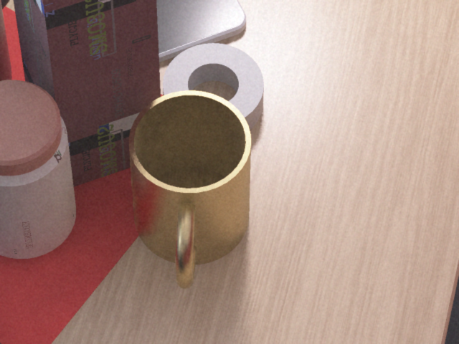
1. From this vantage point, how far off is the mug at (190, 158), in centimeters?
119.4
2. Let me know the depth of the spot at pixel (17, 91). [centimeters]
110.6
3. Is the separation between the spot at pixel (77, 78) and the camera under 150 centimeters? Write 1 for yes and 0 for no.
1
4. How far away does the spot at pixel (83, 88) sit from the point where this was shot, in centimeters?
111.7
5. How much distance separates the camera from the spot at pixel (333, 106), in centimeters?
123.3
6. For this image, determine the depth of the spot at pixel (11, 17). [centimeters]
126.8
